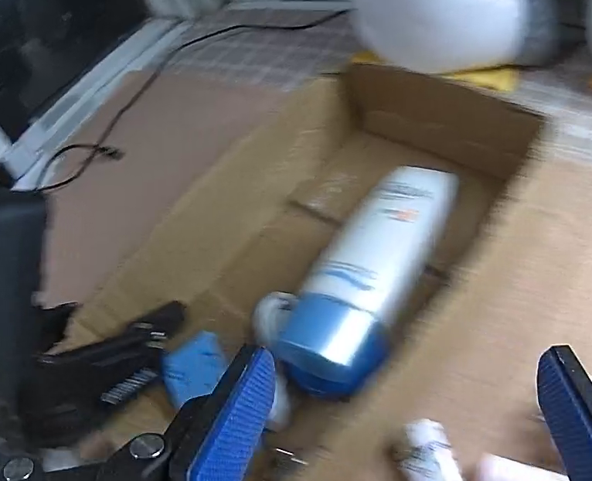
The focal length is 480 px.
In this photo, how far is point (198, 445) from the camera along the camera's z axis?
0.081 m

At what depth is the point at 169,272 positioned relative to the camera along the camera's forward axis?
29.5 centimetres

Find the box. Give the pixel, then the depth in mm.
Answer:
[440,109], 281 mm

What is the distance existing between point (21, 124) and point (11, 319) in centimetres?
43.8

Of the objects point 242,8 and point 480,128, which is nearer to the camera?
point 480,128

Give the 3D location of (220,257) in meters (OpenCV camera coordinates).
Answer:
(-0.050, 0.012, 0.316)

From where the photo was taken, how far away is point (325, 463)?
165mm

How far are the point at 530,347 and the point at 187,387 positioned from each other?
0.189 m

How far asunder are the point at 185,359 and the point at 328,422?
0.313ft

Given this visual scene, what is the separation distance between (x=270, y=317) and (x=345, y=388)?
0.065m

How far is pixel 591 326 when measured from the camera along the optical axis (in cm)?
20.7

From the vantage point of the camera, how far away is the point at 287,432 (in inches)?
9.18

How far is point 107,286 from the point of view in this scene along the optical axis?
26.9 cm

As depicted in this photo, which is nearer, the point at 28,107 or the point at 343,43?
the point at 343,43

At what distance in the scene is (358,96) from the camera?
0.334m

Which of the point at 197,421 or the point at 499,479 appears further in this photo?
the point at 499,479

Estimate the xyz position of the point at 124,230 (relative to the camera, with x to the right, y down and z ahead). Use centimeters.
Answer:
(-15.1, -0.7, 39.9)

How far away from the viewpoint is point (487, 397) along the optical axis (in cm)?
21.0
